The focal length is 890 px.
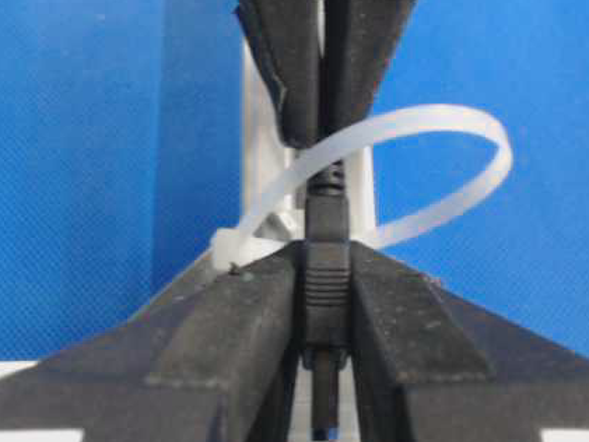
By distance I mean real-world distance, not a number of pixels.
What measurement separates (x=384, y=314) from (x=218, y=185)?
0.118 m

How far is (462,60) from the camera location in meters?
0.240

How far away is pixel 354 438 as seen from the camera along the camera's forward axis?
0.162 metres

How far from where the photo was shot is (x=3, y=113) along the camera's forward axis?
226 millimetres

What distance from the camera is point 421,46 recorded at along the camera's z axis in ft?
0.790

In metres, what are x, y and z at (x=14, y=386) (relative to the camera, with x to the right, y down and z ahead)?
(-0.024, 0.014, 0.076)

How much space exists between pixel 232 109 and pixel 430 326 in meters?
0.140

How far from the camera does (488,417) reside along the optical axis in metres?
0.071

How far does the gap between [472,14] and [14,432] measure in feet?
0.673

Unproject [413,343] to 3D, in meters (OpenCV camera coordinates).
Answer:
(0.012, 0.013, 0.091)

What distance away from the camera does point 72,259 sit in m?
0.208

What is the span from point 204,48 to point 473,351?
168mm

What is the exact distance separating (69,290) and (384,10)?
11.0cm

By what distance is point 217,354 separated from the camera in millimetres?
86

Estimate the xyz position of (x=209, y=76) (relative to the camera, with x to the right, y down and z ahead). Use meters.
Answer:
(-0.022, -0.038, 0.234)

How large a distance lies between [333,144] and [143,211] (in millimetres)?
89

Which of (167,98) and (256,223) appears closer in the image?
(256,223)

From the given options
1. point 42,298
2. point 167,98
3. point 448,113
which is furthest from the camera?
point 167,98

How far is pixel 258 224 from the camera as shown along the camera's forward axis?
0.497ft

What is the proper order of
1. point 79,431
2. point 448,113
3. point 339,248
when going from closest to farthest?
point 79,431
point 448,113
point 339,248

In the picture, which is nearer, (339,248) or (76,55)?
(339,248)

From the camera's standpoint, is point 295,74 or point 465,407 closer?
point 465,407

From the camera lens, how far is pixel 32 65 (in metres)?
0.233
